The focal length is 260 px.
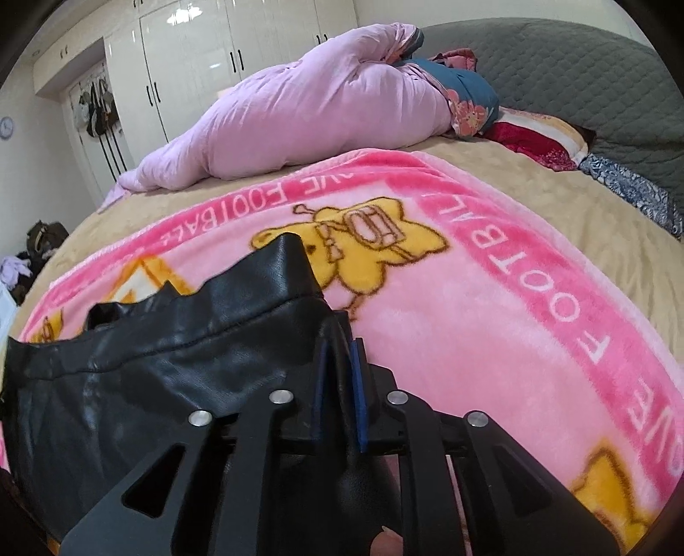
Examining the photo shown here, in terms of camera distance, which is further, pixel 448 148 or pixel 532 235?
pixel 448 148

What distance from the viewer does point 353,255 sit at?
264 millimetres

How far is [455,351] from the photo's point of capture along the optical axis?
0.166 m

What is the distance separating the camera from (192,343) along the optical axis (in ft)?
0.431

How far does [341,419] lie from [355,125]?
1.926ft

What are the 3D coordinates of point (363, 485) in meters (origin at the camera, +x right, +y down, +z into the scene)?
(0.009, 0.076, 0.075)

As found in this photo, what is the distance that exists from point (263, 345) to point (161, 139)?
255.9cm

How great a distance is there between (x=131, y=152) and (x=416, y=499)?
2.761m

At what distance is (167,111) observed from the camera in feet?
5.107

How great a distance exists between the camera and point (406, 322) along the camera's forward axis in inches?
7.65

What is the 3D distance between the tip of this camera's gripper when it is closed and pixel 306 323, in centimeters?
2.4

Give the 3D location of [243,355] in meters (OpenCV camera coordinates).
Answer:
(-0.050, 0.038, 0.125)

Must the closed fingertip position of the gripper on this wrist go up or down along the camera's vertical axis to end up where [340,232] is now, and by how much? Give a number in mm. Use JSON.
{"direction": "up", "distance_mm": 93}

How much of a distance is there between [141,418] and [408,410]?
15.1 cm

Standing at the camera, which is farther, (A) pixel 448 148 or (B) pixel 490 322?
(A) pixel 448 148

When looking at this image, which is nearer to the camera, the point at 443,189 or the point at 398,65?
the point at 443,189

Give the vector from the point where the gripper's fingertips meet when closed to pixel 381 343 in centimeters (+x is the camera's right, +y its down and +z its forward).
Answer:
(2.9, 0.8, 5.7)

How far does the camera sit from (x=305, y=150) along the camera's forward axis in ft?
1.775

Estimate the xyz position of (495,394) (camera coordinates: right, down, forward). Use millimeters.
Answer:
(100, 72, 136)

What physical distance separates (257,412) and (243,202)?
15.33 inches

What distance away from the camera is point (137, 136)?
1.549 metres

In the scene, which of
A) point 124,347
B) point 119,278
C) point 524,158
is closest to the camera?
point 124,347

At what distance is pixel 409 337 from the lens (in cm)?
18.4

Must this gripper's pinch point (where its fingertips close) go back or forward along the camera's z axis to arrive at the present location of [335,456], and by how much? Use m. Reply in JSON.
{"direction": "back", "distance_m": 0.045}

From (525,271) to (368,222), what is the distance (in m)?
0.185

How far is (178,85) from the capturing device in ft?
4.761

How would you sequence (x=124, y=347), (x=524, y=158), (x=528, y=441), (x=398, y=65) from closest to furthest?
(x=528, y=441) < (x=124, y=347) < (x=524, y=158) < (x=398, y=65)
